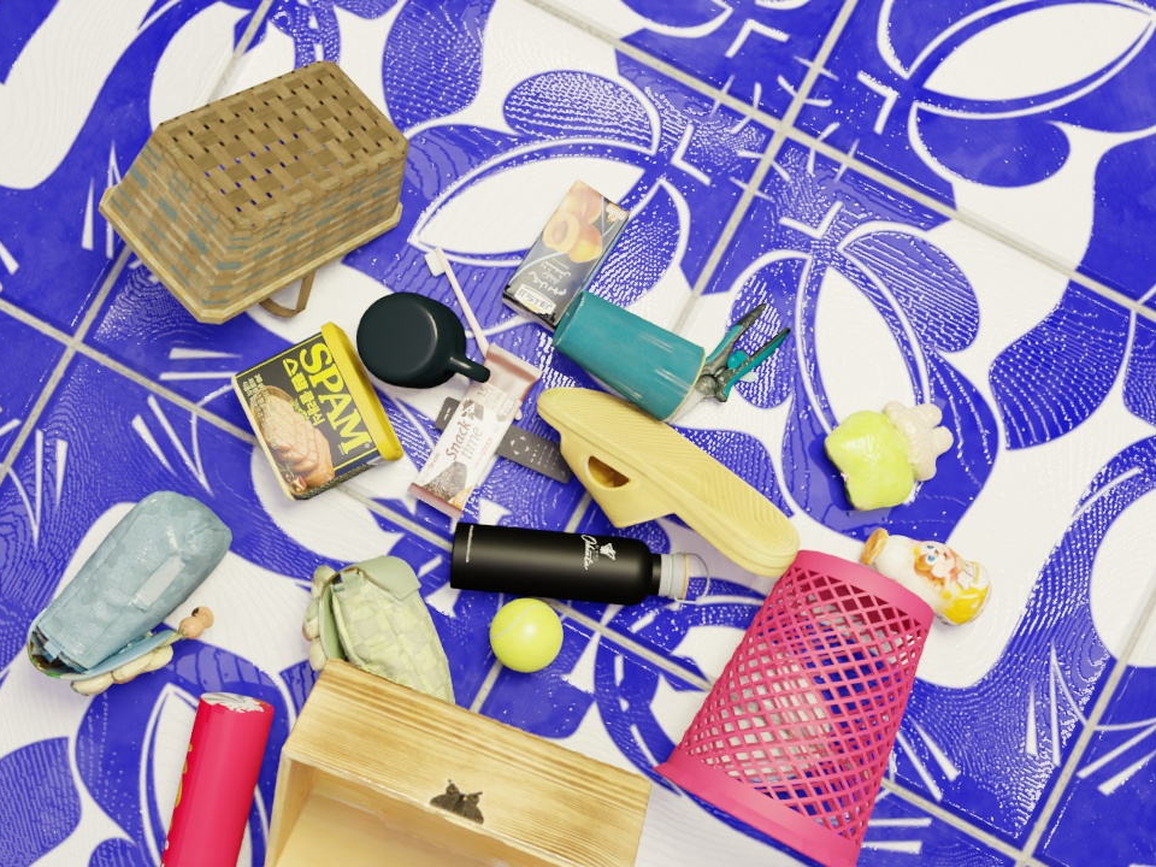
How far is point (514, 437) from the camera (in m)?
1.02
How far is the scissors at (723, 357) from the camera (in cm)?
102.0
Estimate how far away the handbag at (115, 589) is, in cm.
98.1
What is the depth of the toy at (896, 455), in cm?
100.5
